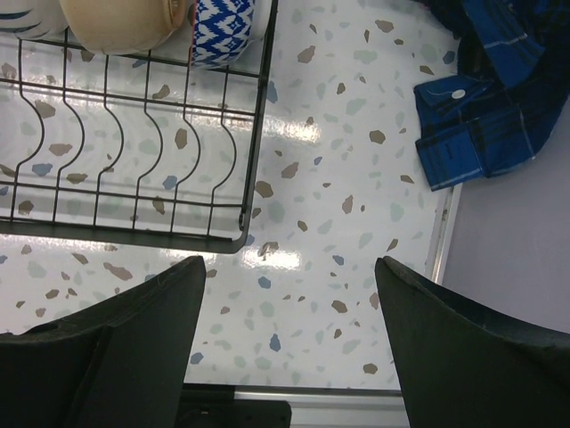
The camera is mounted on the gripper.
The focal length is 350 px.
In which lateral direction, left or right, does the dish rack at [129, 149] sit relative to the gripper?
left
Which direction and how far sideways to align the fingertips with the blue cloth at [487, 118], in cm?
right 20.0
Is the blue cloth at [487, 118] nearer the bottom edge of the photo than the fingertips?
no
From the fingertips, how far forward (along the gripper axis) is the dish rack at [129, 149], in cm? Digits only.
19.3
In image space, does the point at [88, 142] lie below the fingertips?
no
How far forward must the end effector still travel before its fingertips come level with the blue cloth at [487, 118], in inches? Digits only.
8.8
